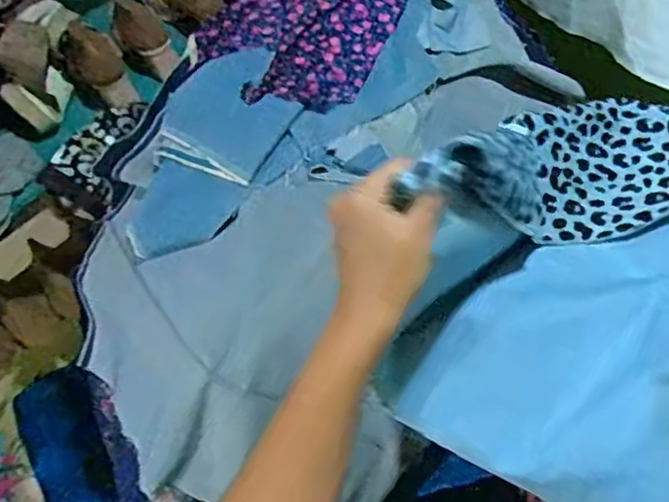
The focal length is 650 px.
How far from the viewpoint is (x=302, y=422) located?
39.7 cm

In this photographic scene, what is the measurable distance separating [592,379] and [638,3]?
655mm

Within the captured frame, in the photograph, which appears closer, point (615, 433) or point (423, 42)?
point (615, 433)

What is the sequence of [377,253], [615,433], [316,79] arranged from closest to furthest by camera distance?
1. [377,253]
2. [615,433]
3. [316,79]

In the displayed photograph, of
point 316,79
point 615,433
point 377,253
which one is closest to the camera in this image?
point 377,253

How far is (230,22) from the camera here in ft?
3.313

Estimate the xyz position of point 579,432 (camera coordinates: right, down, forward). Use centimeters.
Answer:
(22.8, 16.7, 57.5)

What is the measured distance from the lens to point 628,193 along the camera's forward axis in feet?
2.367

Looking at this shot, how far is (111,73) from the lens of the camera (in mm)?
1185

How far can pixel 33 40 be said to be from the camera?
1.112m

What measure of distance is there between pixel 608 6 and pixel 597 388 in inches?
26.92

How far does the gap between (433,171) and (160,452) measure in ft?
2.299

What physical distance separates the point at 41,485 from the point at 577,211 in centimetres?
133.4

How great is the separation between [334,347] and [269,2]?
0.714m

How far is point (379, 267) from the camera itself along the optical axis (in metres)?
0.399

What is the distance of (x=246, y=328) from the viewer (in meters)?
0.850

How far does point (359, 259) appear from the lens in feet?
1.305

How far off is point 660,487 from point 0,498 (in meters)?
1.409

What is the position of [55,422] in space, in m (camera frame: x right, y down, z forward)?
(-0.579, 0.366, 1.587)

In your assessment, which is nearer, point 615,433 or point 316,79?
point 615,433

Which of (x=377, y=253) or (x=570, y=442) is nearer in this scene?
(x=377, y=253)

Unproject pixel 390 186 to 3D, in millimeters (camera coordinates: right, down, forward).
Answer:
(37, -39, 392)

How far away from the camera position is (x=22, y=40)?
110.9 cm
